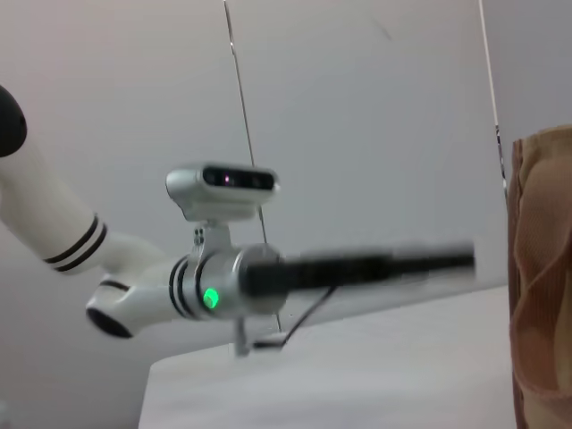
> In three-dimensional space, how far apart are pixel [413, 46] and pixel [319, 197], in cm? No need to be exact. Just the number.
27
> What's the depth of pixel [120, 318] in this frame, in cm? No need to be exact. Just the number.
49
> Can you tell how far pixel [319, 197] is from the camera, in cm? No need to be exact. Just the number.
84
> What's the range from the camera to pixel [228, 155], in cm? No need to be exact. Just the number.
81
